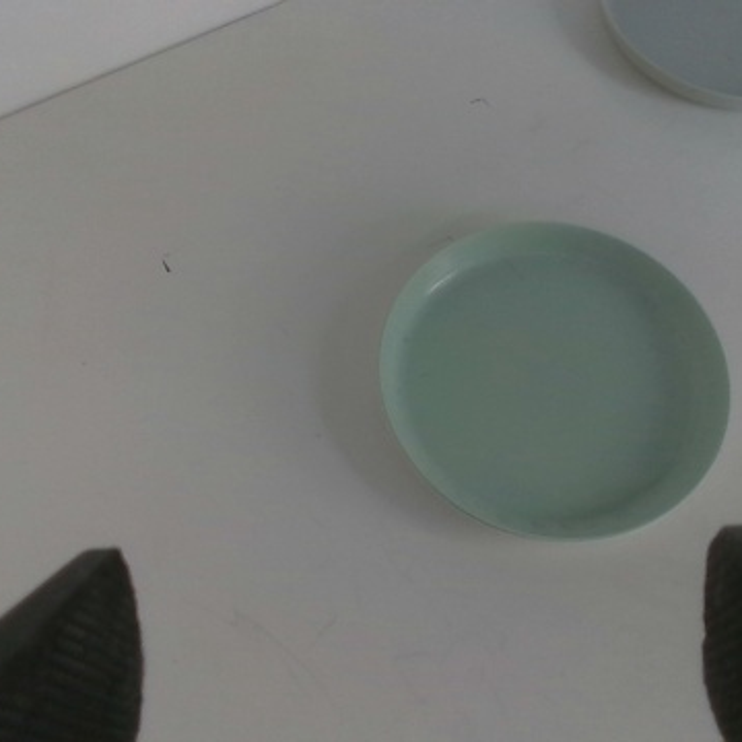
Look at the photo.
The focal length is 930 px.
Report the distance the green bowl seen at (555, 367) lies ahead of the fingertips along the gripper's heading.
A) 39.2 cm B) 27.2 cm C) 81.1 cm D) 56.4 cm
A) 39.2 cm
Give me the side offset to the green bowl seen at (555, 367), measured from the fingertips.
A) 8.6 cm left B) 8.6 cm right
B) 8.6 cm right
